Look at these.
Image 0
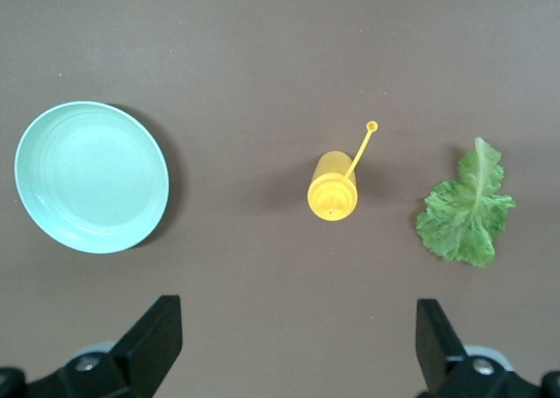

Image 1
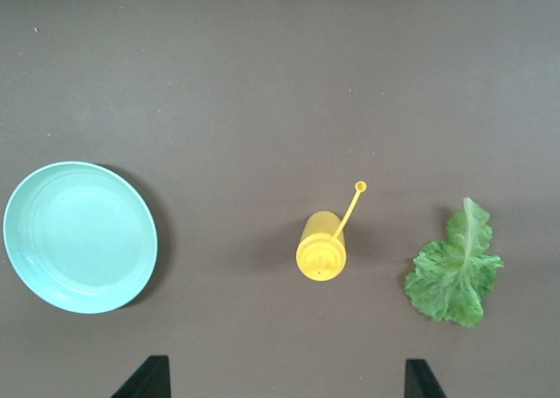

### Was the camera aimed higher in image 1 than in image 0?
yes

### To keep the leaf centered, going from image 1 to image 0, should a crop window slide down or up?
up

